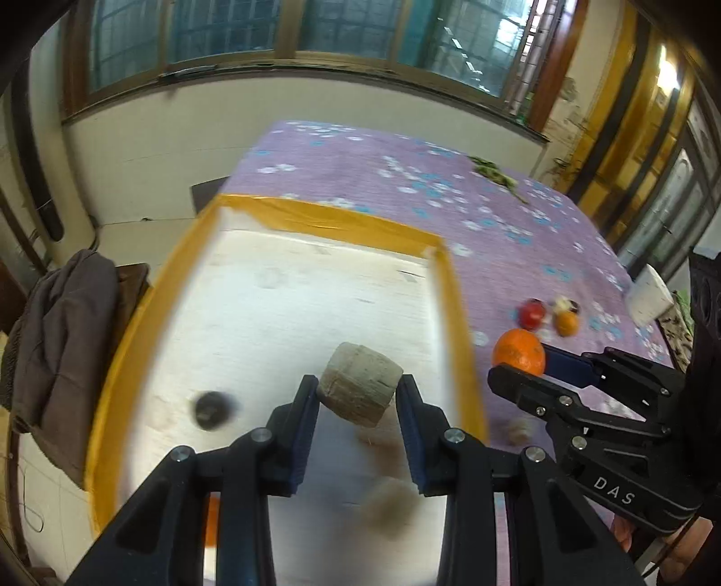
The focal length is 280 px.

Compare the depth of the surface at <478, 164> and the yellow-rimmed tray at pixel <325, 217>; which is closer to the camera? The yellow-rimmed tray at pixel <325, 217>.
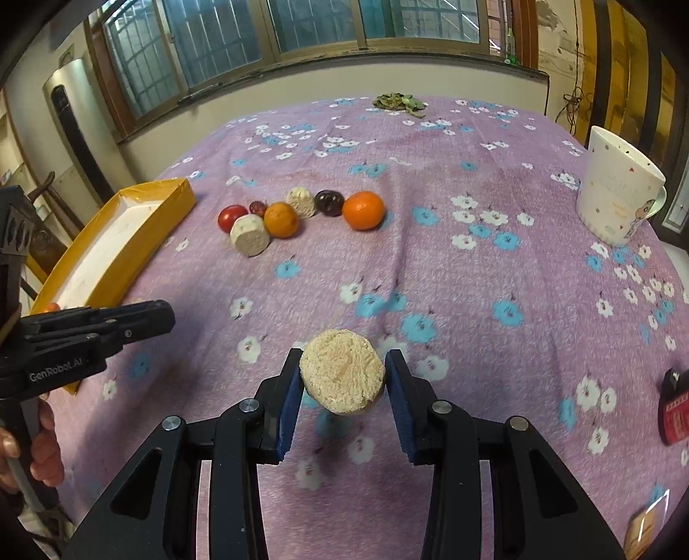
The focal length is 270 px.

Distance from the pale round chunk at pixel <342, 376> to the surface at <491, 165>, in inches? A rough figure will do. 12 inches.
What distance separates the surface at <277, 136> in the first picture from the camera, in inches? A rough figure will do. 18 inches.
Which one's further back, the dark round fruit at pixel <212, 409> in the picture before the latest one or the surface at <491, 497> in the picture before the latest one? The dark round fruit at pixel <212, 409> in the picture before the latest one.
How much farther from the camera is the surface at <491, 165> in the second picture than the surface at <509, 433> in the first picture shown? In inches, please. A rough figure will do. 3 inches.
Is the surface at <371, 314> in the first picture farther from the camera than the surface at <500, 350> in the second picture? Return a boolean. True
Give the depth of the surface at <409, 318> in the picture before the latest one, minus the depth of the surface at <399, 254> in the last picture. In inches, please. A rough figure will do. 2 inches.
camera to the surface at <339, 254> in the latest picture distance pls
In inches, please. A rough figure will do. 8 inches.
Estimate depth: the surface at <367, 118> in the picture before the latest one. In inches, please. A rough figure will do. 40 inches.
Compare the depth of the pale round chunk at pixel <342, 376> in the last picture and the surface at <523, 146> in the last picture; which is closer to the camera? The pale round chunk at pixel <342, 376> in the last picture.
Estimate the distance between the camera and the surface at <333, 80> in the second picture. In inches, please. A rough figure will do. 38 inches.
